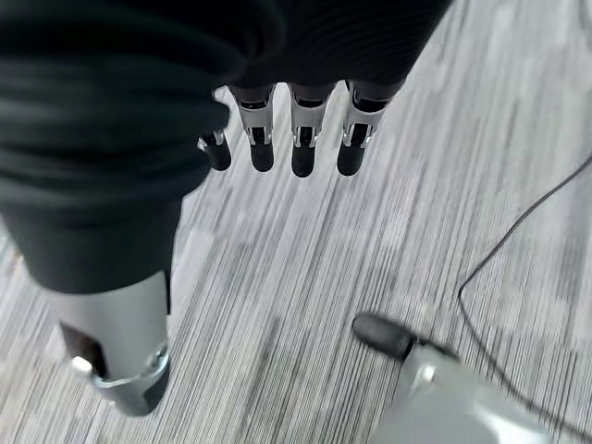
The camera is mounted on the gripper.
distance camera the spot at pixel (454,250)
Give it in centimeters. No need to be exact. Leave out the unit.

56

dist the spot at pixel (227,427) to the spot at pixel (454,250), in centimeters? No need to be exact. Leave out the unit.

58

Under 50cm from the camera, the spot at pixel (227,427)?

No.

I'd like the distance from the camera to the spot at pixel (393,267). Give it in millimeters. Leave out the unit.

586

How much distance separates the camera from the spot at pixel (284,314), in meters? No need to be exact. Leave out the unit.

0.62

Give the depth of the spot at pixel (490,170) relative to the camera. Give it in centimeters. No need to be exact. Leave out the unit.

58

